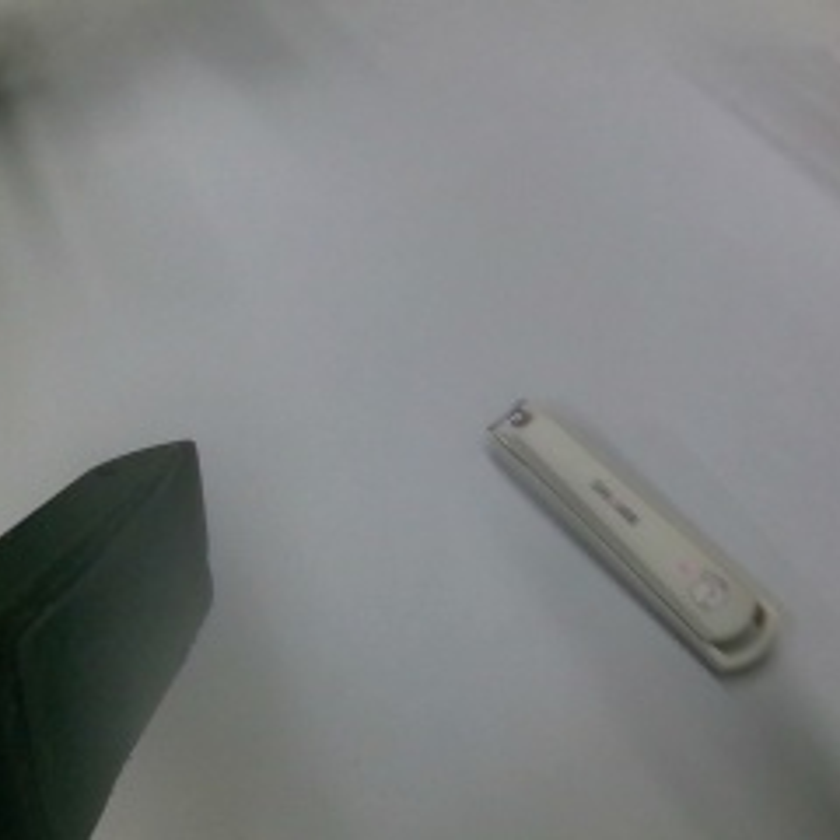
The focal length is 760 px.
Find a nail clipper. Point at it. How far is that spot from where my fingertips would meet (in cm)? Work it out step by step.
Where the fingertips would meet: at (549, 463), depth ≈ 11.2 cm
Nail clipper: at (631, 533), depth ≈ 15.2 cm
Forward = object depth - fingertip depth = 15.2 - 11.2 = 4.0 cm
Right of the fingertips ≈ 2.0 cm
Down from the fingertips ≈ 1.7 cm
Straight-line distance = √(forward² + right² + down²) = √(4.0² + 2.0² + 1.7²) = 4.8 cm
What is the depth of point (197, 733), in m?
0.158
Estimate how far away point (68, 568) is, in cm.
6.6
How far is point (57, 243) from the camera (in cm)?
24.8
